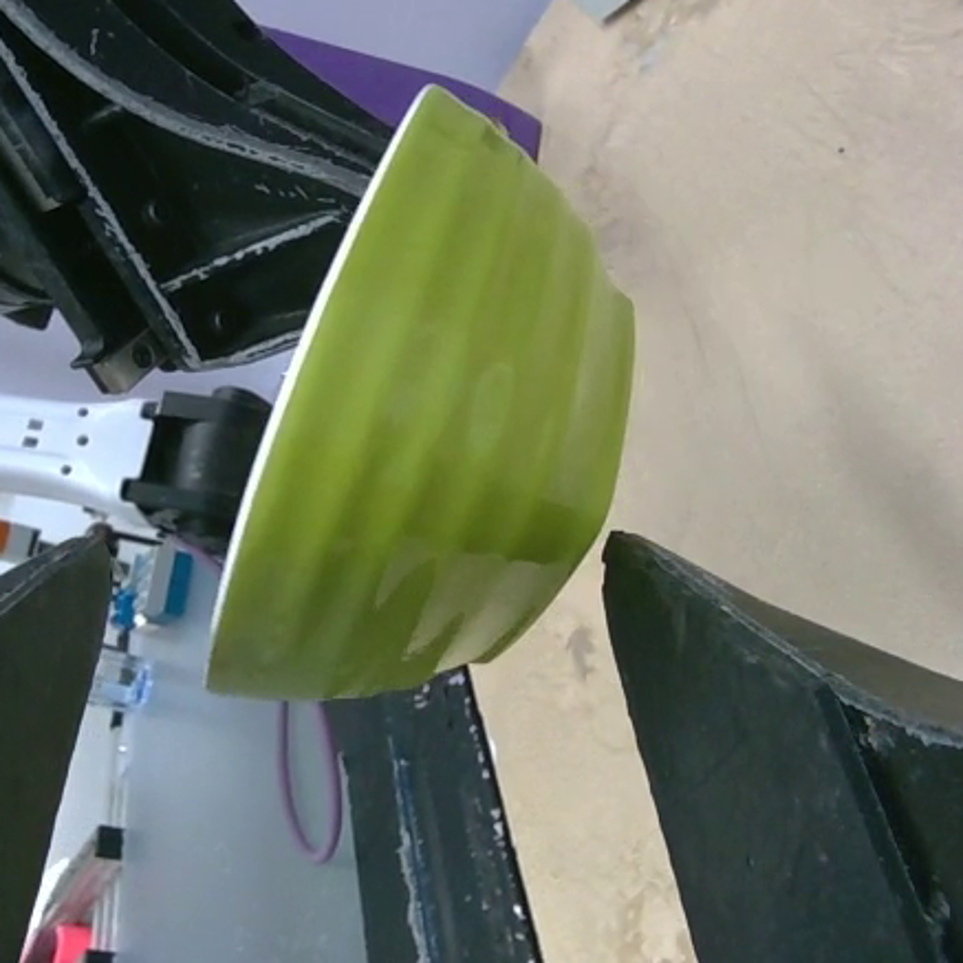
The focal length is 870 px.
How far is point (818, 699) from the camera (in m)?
0.08
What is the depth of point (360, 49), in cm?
62.3
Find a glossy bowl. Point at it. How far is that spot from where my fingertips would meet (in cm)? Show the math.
Where the fingertips would meet: pixel (350, 552), depth ≈ 14.9 cm
Glossy bowl: pixel (433, 483), depth ≈ 10.8 cm
Ahead = object depth − fingertip depth = 10.8 − 14.9 = -4.1 cm
Right of the fingertips ≈ 1.1 cm
Down from the fingertips ≈ -1.3 cm
Straight-line distance = √(ahead² + right² + down²) = √((-4.1)² + 1.1² + (-1.3)²) = 4.4 cm
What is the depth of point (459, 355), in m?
0.11
